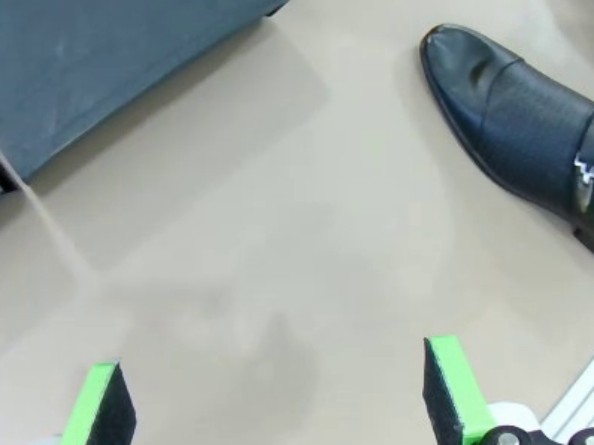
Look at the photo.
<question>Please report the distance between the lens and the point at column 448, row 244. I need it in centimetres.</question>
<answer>40.5 cm</answer>
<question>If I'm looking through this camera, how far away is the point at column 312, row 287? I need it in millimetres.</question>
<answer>380 mm</answer>
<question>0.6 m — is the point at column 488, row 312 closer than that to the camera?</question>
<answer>yes</answer>
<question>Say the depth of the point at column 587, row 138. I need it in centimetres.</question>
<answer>35.2 cm</answer>
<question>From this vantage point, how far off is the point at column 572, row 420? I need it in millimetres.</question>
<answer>552 mm</answer>
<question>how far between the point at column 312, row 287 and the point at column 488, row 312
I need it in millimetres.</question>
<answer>143 mm</answer>
